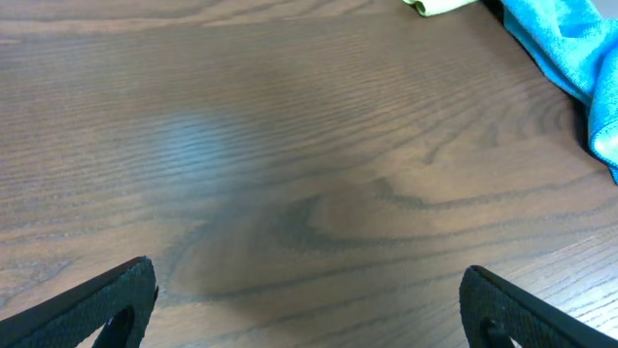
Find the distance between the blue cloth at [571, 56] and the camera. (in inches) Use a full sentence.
Relative to the camera, the blue cloth at [571, 56] sits at a depth of 12.5in.
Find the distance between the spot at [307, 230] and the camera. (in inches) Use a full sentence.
Relative to the camera, the spot at [307, 230] sits at a depth of 8.6in.
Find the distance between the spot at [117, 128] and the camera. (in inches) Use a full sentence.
Relative to the camera, the spot at [117, 128] sits at a depth of 8.8in.
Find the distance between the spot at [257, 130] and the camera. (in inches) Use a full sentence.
Relative to the camera, the spot at [257, 130] sits at a depth of 9.6in.
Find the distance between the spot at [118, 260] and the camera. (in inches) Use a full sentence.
Relative to the camera, the spot at [118, 260] sits at a depth of 7.4in.
